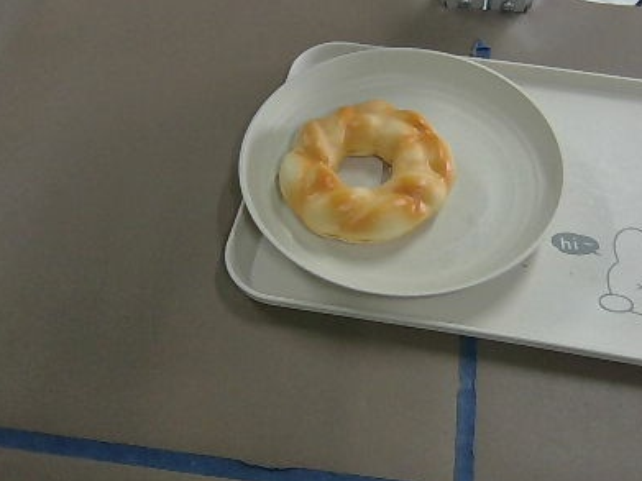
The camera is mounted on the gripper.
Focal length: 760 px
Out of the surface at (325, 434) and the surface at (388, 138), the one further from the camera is the surface at (388, 138).
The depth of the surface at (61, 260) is 46 cm.
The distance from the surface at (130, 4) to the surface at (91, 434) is 35 cm.
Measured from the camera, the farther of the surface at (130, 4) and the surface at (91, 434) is the surface at (130, 4).
